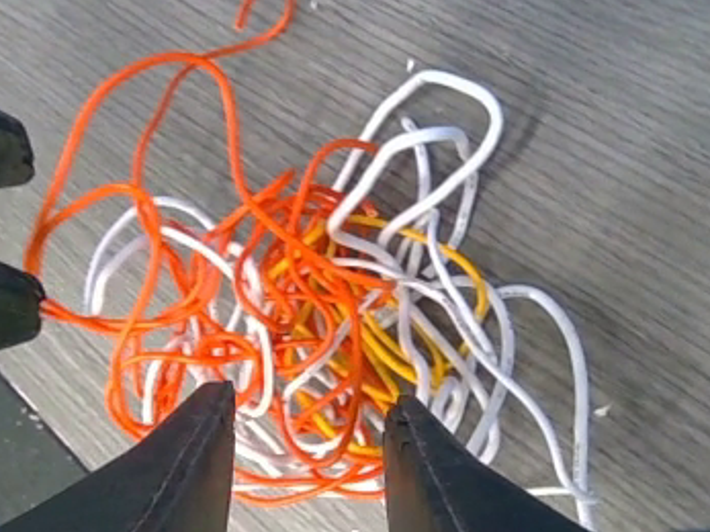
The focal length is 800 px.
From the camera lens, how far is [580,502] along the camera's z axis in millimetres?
181

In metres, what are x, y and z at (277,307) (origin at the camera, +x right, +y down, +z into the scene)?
(-0.019, 0.010, 0.190)

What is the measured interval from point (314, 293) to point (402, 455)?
0.080 meters

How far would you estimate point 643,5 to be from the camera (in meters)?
0.173

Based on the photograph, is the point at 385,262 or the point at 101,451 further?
the point at 101,451

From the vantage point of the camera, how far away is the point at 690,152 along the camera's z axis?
169mm

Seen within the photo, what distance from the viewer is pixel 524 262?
18.8cm

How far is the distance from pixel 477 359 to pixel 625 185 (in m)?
0.050

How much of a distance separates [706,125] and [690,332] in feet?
0.140

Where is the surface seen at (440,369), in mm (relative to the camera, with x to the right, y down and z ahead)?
(20, 25, 192)

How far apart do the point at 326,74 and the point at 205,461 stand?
132 millimetres

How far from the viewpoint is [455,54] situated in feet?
0.641

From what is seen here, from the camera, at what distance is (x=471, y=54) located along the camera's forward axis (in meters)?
0.193

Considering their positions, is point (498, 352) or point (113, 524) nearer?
point (113, 524)

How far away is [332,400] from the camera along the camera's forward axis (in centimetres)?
19.4

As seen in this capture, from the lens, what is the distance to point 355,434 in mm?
194

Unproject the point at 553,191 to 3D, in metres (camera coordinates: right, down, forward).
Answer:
(0.045, -0.017, 0.184)

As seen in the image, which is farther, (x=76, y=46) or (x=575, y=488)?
(x=76, y=46)

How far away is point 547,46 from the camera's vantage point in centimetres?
18.4

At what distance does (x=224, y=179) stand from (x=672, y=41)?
0.406 feet

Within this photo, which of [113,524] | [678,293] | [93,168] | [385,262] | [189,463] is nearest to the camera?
[113,524]

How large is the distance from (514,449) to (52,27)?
0.668 feet

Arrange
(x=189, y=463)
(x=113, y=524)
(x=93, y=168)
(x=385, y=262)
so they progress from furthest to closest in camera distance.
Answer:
(x=93, y=168) > (x=385, y=262) > (x=189, y=463) > (x=113, y=524)
